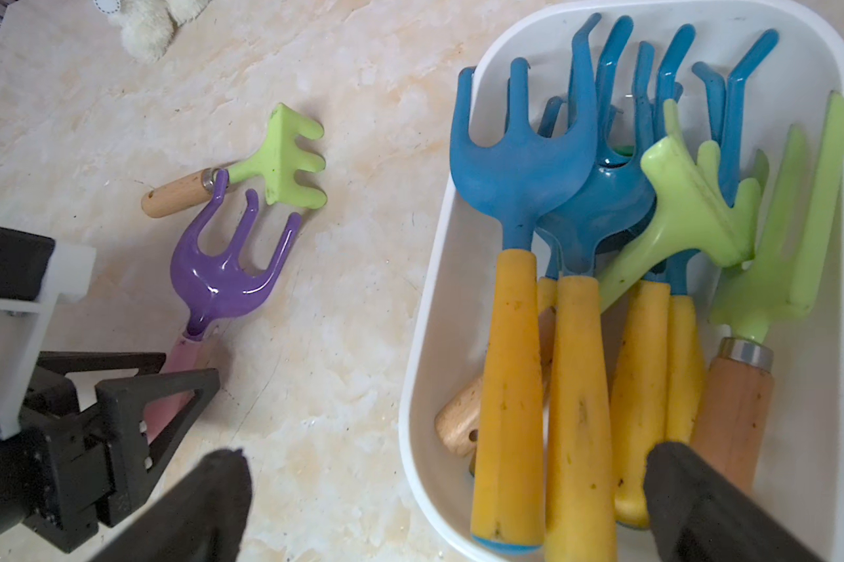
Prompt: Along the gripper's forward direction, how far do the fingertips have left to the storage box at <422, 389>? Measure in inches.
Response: 3.7

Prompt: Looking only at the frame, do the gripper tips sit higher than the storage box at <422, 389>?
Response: no

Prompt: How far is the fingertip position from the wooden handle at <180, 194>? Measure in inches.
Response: 13.7

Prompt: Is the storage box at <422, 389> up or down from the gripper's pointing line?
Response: down

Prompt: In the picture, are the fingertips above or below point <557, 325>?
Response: below

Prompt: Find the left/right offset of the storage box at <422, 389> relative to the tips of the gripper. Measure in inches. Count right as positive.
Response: -0.4

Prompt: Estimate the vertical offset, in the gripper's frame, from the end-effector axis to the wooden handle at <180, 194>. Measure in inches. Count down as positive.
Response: 1.9

